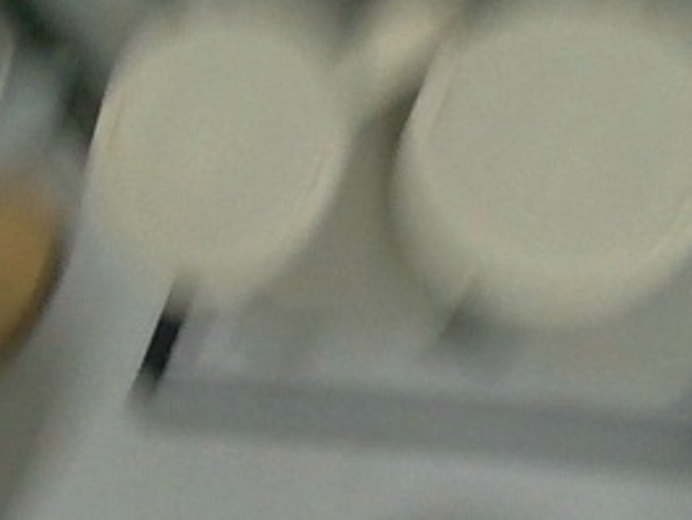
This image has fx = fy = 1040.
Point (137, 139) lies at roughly 9.8in from the camera.
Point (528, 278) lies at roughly 8.1in from the camera.
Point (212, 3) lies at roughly 9.5in from the camera.
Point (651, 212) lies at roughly 7.8in from the camera.
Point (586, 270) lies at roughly 7.9in from the camera.
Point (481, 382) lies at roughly 13.7in from the camera.
